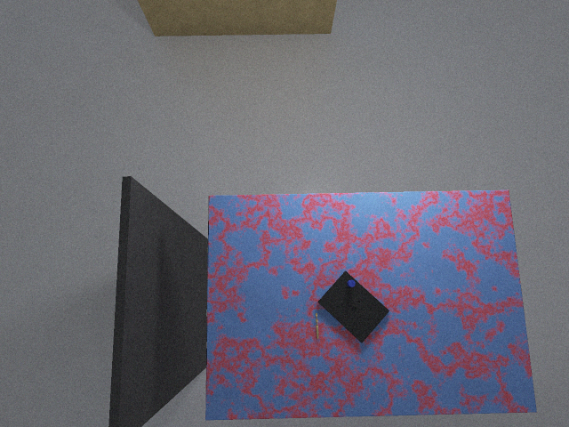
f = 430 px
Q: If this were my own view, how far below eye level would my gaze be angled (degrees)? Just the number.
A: 79
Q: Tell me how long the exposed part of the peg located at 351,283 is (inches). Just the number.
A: 1
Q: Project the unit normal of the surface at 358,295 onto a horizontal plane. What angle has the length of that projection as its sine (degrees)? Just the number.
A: 0
